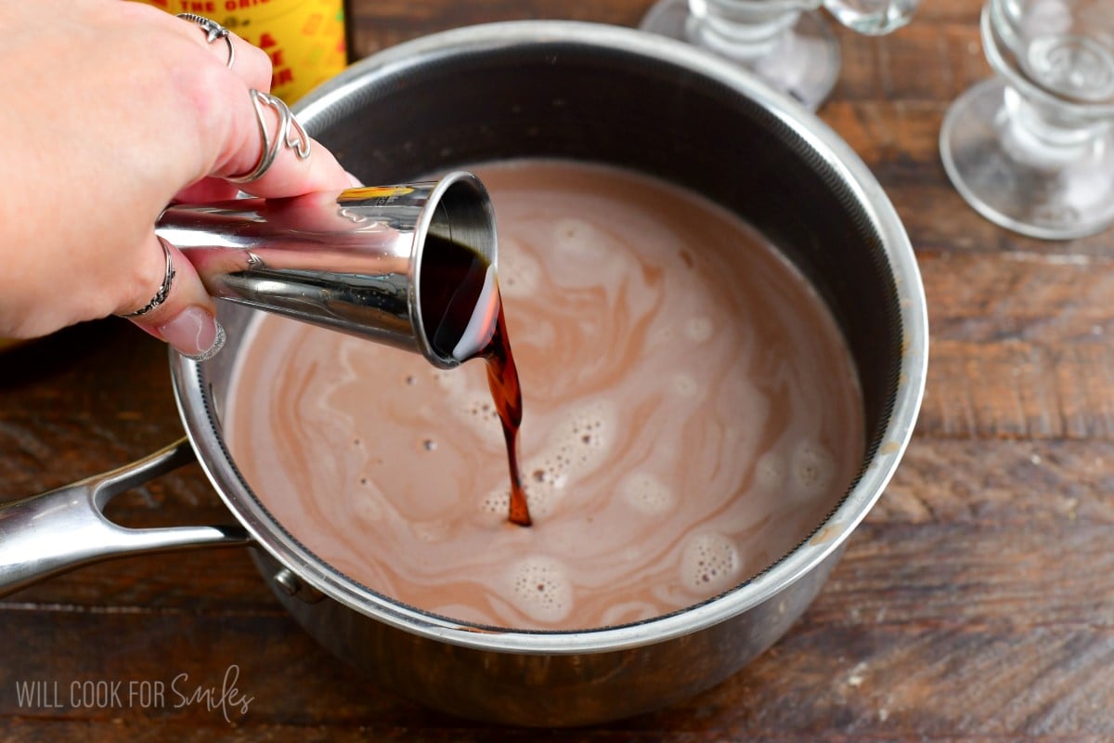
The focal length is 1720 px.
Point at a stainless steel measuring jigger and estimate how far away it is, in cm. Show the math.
Location: (339, 255)
Edges: (155, 228), (496, 255)
Apparent span = √((496 - 155)² + (255 - 228)²) = 342 px
Real span ≈ 7.9 cm
Depth = focal length · real span / apparent span = 1720 · 7.9 / 342 = 39.7 cm
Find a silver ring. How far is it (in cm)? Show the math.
Location: (279, 138)
Edges: (261, 177), (280, 100)
Apparent span = √((280 - 261)² + (177 - 100)²) = 79 px
Real span ≈ 1.9 cm
Depth = focal length · real span / apparent span = 1720 · 1.9 / 79 = 41.4 cm
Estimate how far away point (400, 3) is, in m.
0.59
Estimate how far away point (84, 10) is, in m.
0.39
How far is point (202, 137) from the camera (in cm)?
38.5
